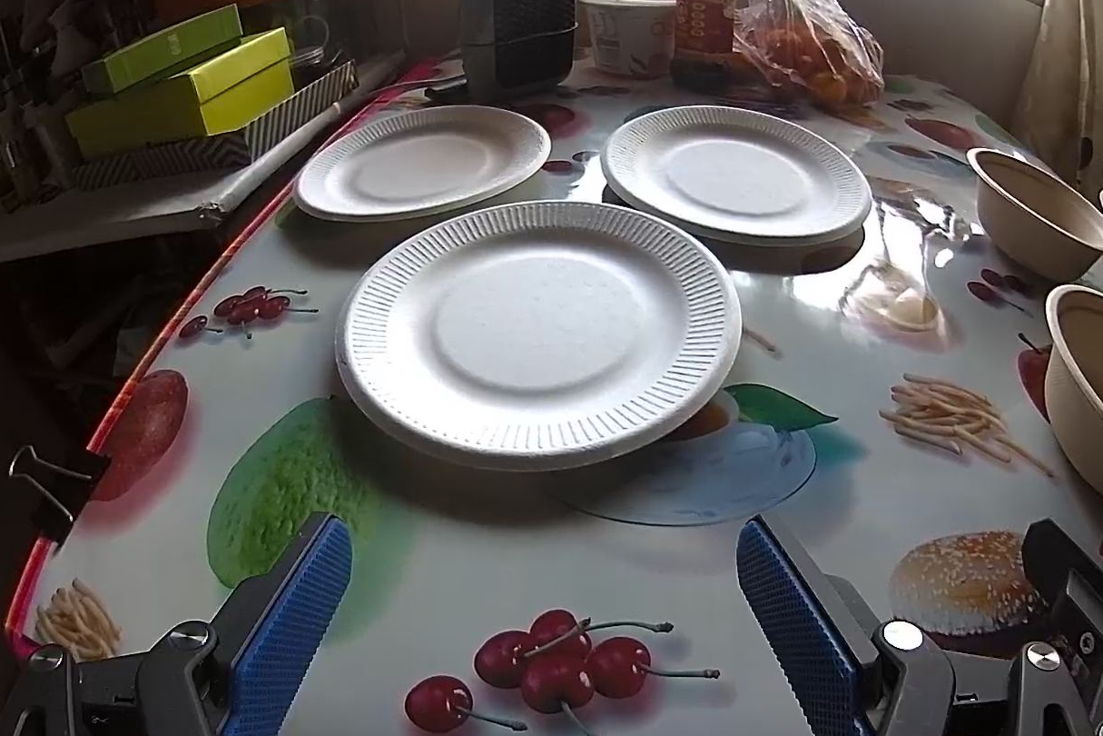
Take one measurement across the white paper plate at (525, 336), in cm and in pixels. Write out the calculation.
True span ≈ 16.9 cm
Edge pixels: (337, 335), (740, 335)
Span in the image = 740 − 337 = 403 px
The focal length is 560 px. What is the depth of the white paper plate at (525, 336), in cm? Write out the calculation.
Distance = focal length × true span ÷ span in the image = 560 × 16.9 ÷ 403 = 23.5 cm
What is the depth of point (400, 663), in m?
0.14
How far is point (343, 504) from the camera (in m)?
0.19
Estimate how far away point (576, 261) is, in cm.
27.7
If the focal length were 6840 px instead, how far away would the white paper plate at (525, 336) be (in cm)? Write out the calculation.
Distance = focal length × true span ÷ span in the image = 6840 × 16.9 ÷ 403 = 286.8 cm
